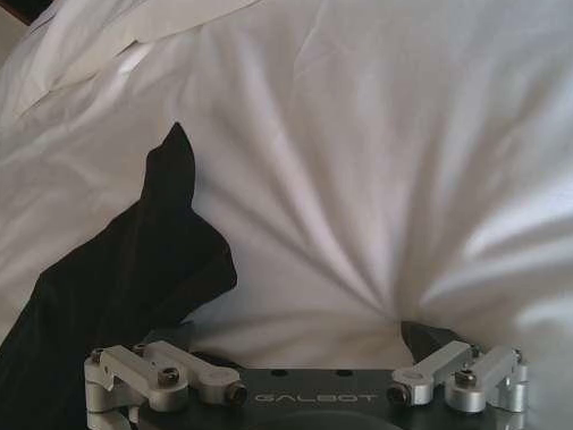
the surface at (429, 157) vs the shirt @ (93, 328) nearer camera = surface at (429, 157)
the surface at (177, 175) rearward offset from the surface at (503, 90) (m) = 0.09
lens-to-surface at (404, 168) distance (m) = 0.22
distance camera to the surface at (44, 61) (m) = 0.78
